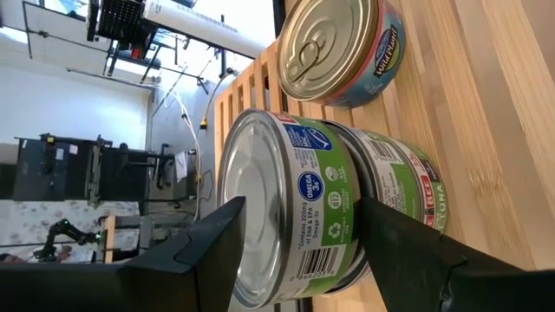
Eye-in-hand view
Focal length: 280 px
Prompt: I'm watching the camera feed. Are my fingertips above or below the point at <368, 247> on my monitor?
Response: above

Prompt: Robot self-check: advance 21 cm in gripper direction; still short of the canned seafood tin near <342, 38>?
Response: no

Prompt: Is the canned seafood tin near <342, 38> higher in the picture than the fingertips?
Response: yes

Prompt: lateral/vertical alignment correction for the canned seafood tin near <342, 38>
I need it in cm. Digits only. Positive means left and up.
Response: (-3, 7)

